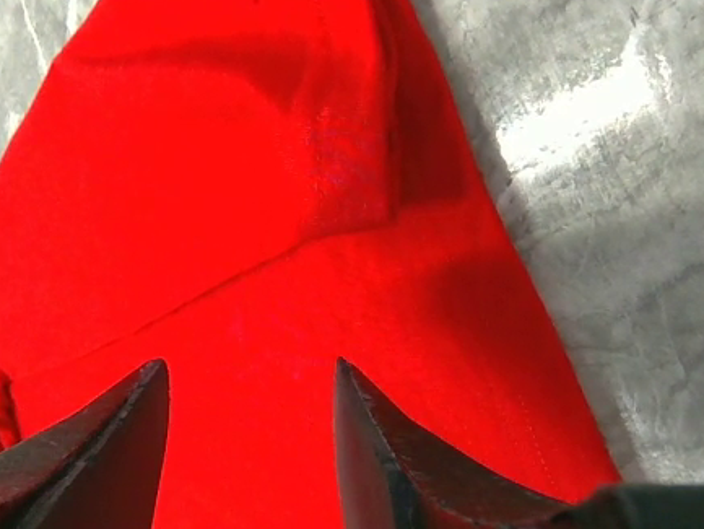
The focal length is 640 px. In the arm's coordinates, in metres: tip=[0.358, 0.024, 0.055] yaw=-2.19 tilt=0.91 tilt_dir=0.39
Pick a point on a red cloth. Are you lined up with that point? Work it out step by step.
Red cloth: pixel (234, 194)
Where the gripper would land if it went straight down: (366, 321)
Error right in the picture: about -0.051 m
Error up in the picture: about 0.025 m
Picture right, in the arm's axes = (cos(yaw), sin(yaw)) = (cos(-2.19), sin(-2.19)) = (-0.580, -0.814)
Picture up, in the arm's axes = (-sin(yaw), cos(yaw)) = (0.814, -0.580)
Move = error right * picture right + error up * picture up = -0.051 * (-0.580, -0.814) + 0.025 * (0.814, -0.580) = (0.050, 0.027) m
New position = tip + move = (0.358, 0.024) + (0.050, 0.027) = (0.408, 0.051) m
Length of the move = sqrt(0.050^2 + 0.027^2) = 0.057 m
Lined up (within 0.02 m)? 0.057 >= 0.02, so no
